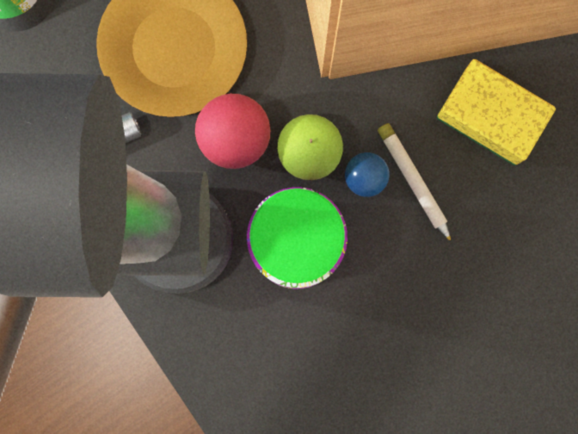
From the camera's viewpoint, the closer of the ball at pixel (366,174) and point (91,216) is point (91,216).
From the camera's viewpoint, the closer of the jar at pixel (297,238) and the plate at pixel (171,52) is the jar.
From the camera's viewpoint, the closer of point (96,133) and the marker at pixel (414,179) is point (96,133).
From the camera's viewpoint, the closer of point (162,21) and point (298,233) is point (298,233).
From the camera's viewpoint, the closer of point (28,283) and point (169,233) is point (28,283).
